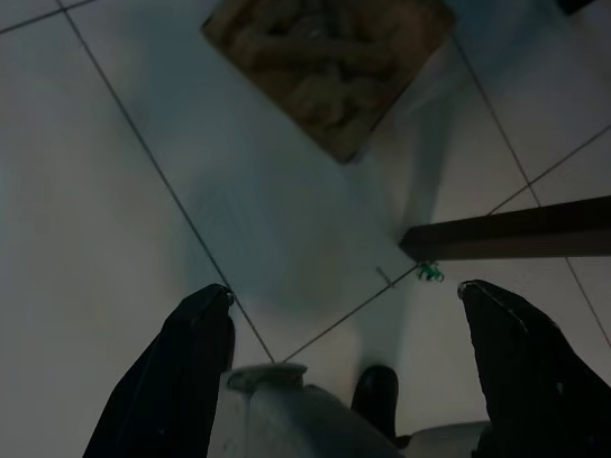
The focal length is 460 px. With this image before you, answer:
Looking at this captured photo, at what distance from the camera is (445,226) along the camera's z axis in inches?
26.45

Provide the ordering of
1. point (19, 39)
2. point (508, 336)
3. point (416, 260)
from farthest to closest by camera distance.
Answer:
point (416, 260), point (19, 39), point (508, 336)

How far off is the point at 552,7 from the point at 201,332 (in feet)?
3.510

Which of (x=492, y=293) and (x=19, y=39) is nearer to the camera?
(x=492, y=293)

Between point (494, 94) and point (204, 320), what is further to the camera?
point (494, 94)

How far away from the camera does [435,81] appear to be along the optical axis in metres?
0.823

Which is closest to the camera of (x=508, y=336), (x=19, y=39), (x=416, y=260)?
(x=508, y=336)

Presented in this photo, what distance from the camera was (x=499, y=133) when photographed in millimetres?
850

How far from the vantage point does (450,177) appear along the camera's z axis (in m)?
0.802

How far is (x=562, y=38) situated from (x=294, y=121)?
606 mm

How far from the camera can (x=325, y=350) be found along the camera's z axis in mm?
682

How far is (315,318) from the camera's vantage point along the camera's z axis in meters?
0.682

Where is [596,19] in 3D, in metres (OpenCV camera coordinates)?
(0.595, -0.427, 0.938)

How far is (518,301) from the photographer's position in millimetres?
94

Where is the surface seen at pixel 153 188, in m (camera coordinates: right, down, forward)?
(-0.211, -0.057, 0.631)

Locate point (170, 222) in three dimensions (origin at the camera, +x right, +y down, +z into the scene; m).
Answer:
(-0.188, -0.009, 0.634)

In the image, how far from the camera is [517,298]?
3.78 inches

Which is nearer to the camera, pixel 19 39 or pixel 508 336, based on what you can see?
pixel 508 336

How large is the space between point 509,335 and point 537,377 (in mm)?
12

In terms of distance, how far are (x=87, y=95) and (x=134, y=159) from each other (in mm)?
105

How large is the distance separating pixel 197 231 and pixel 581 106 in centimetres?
78.7

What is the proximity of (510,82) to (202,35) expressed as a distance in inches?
22.63

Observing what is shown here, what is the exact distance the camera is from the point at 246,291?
0.657 metres
